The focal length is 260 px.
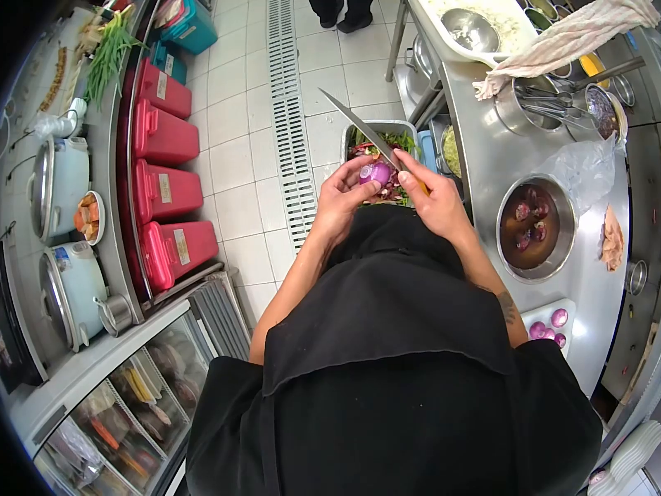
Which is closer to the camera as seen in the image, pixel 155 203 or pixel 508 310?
pixel 508 310

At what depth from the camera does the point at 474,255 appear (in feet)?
1.048

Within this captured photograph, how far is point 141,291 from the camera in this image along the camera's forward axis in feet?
2.989

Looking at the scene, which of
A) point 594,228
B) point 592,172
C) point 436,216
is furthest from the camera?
point 594,228

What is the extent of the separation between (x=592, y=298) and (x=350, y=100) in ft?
4.746

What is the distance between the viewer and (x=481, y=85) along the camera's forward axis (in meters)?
0.427

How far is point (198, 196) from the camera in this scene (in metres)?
1.440

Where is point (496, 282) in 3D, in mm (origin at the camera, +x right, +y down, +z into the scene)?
(247, 51, 322)

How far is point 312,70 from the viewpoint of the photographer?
4.087 feet

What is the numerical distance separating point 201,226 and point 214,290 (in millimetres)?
379

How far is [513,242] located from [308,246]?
1.427 ft

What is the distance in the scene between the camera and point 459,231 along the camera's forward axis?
0.316m

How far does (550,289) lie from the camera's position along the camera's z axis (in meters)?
0.504

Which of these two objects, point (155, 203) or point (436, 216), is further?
point (155, 203)

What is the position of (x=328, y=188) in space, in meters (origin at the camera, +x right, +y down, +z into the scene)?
(-0.005, -0.091, 0.382)

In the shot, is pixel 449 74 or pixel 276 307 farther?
pixel 449 74

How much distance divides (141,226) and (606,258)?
1.824 meters

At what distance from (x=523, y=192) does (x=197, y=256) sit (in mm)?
1390

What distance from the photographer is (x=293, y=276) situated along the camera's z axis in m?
0.387

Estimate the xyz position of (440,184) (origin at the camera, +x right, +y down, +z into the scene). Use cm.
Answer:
(14.7, -8.7, 31.7)

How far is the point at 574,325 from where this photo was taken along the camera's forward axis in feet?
1.637

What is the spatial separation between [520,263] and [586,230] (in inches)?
12.42

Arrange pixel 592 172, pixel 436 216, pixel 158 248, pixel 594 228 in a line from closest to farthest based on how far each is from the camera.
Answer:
pixel 436 216, pixel 592 172, pixel 594 228, pixel 158 248
